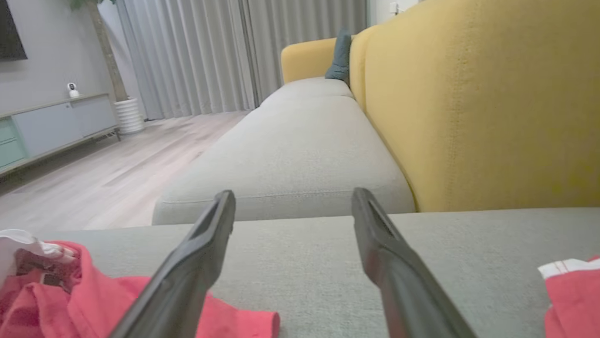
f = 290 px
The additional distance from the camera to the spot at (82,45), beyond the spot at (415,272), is 2804 mm.
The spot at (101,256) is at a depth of 361 mm.
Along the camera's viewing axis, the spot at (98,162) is 2284 mm out.
